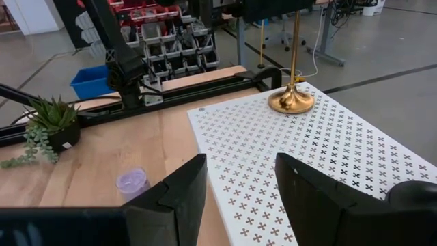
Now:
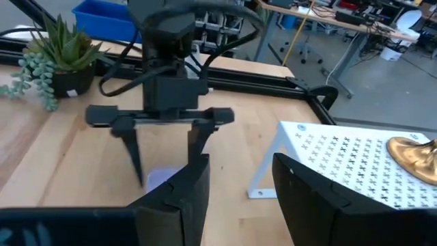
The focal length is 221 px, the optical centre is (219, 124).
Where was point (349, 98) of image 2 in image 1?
[342, 66]
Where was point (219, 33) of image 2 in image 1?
[197, 54]
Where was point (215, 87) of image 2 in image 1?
[175, 104]
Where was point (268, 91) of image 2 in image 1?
[220, 91]
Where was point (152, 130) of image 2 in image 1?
[128, 151]
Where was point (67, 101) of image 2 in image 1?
[66, 152]
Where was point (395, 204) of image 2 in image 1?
[258, 136]
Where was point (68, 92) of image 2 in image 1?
[64, 145]
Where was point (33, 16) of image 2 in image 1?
[26, 103]
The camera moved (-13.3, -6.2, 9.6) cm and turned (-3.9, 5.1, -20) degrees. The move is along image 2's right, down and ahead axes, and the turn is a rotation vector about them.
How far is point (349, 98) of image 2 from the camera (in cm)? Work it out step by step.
Same point in image 1: (342, 66)
Lens distortion: small
Without the rotation = (342, 66) rotated by (3.9, -5.1, 20) degrees = (333, 94)
Shift in x = 333 − 349 = -16 px
Pixels from centre = 333 − 219 = 114 px
Depth = (focal length × move right − pixels from centre × move ahead) / shift = (221 × (-13.3) − 114 × 9.6) / (-16) = (-2939.3 − 1094.4) / (-16) = -4033.7 / (-16) = 252.1 cm
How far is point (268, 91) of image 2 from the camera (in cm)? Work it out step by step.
Same point in image 1: (220, 91)
Lens distortion: small
Without the rotation = (220, 91) rotated by (3.9, -5.1, 20) degrees = (215, 75)
Shift in x = 215 − 268 = -53 px
Pixels from centre = 215 − 219 = -4 px
Depth = (focal length × move right − pixels from centre × move ahead) / shift = (221 × (-13.3) − (-4) × 9.6) / (-53) = (-2939.3 − (-38.4)) / (-53) = -2900.9 / (-53) = 54.7 cm
